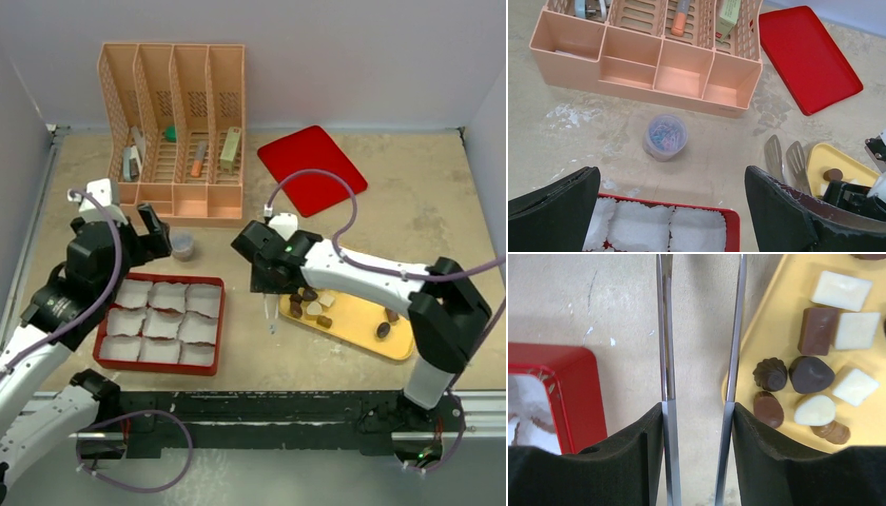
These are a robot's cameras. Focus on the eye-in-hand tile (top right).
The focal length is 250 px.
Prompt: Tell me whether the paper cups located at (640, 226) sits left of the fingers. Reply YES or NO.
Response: YES.

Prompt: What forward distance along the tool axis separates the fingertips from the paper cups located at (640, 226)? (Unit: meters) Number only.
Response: 0.047

